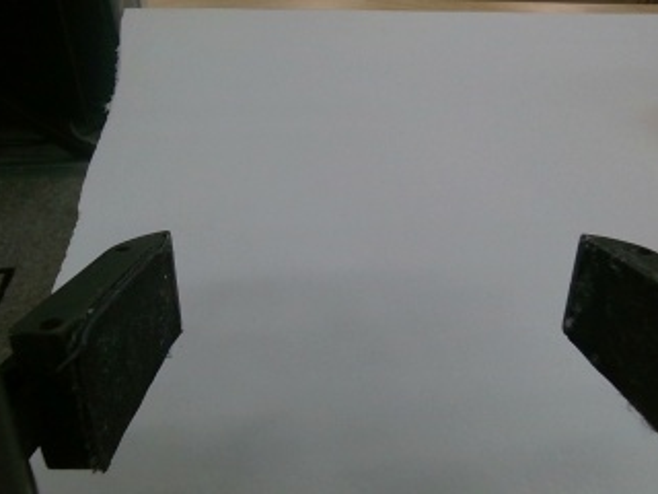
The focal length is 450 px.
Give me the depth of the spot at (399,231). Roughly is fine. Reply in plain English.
The camera sees the spot at (399,231) at a depth of 22 cm.

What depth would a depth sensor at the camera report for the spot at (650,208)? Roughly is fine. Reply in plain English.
The estimated depth of the spot at (650,208) from the camera is 24 cm.

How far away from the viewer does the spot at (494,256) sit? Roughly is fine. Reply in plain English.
The spot at (494,256) sits 21 cm from the camera.

